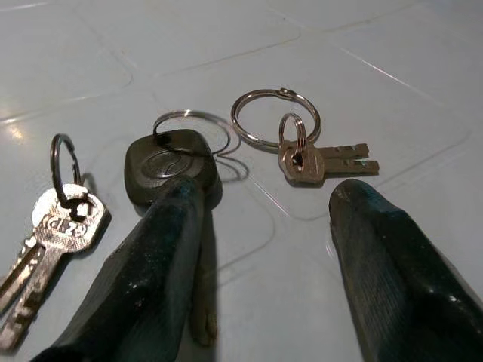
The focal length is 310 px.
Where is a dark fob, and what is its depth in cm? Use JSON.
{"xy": [160, 157], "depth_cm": 11.3}
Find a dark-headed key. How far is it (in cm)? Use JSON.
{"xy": [176, 167], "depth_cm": 11.0}
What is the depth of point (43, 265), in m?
0.093
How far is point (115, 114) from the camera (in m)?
0.139
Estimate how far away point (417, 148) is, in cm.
13.7
